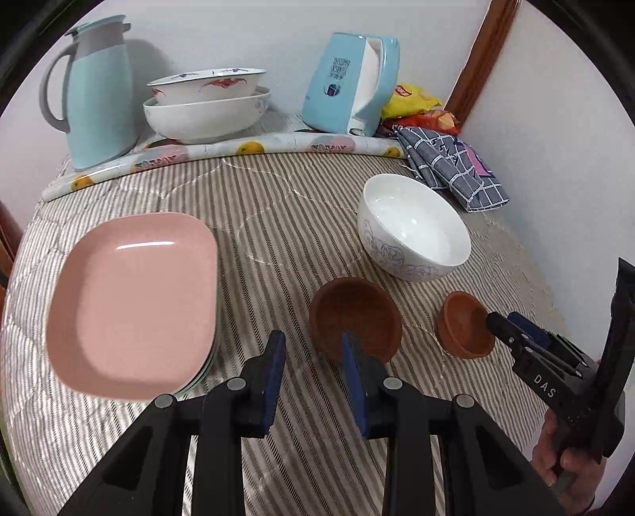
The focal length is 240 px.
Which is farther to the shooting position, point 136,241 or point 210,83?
point 210,83

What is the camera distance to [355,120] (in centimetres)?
34.1

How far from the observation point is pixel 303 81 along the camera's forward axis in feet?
1.250

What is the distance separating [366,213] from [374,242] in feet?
0.083

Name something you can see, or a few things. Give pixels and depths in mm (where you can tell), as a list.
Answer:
- white bowl (413, 225): 256 mm
- pink square plate (131, 302): 149 mm
- blue thermos jug (99, 91)
- blue kettle (349, 83): 296 mm

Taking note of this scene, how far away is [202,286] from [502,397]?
32.2 centimetres

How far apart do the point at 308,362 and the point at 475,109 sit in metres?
0.808

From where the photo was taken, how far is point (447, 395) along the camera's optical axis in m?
0.179

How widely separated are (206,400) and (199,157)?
0.980 feet

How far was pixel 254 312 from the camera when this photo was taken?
7.26 inches

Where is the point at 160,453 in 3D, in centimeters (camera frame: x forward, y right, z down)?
(4.2, -4.1, 4.7)

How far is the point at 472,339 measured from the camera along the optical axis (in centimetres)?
20.2

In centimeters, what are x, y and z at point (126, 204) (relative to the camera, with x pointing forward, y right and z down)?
(20.9, -21.5, -8.2)

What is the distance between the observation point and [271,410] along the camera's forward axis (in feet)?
0.240

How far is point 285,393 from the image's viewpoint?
0.157 m

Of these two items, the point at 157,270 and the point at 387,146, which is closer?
the point at 157,270

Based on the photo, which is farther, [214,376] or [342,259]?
[342,259]

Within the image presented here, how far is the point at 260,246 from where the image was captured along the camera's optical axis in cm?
22.0
